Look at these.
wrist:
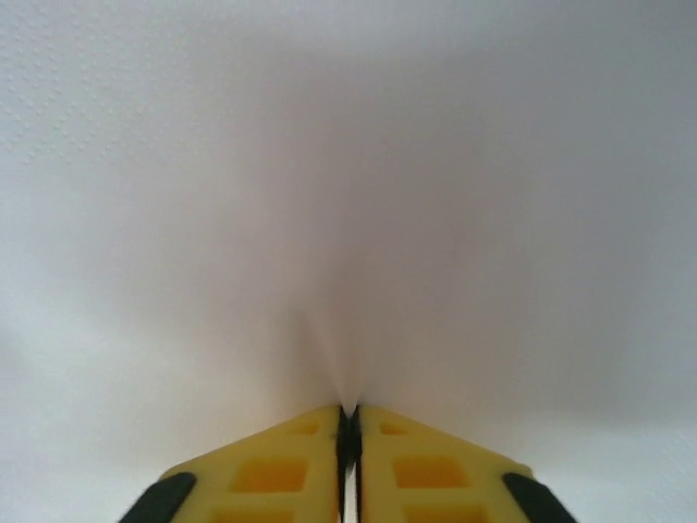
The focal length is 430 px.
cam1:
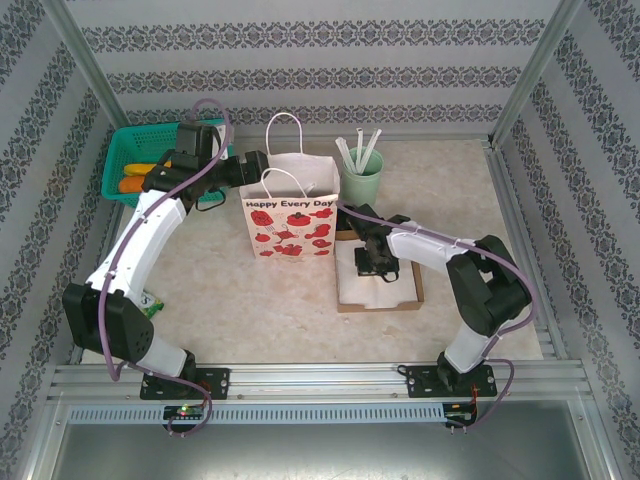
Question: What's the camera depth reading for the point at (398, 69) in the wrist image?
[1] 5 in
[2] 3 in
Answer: 2

